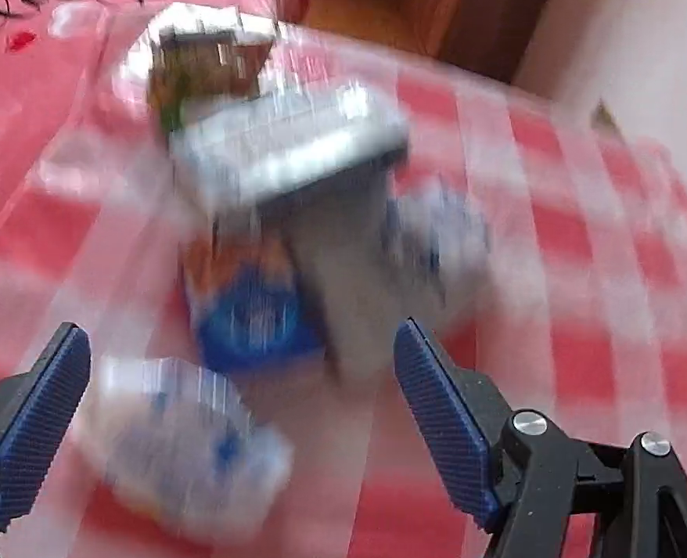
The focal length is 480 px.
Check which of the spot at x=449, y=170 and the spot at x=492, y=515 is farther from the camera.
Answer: spot at x=449, y=170
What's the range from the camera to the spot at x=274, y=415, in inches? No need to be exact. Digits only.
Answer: 9
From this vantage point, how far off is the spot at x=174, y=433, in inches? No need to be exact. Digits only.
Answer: 7
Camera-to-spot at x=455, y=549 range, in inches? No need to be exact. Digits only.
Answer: 8
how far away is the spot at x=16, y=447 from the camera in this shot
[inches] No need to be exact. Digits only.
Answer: 3
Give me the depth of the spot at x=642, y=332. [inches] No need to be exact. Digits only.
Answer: 12
